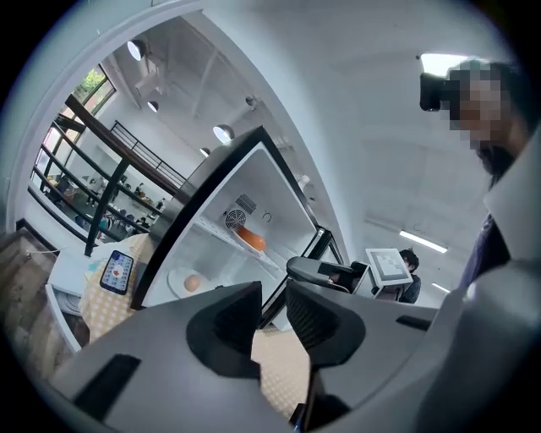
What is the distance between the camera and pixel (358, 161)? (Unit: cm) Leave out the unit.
222.3
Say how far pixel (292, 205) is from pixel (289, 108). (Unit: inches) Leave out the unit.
50.4
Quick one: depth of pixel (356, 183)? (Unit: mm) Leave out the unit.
2522
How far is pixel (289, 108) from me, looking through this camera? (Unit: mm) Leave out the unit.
1071
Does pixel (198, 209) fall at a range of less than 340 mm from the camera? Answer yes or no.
yes
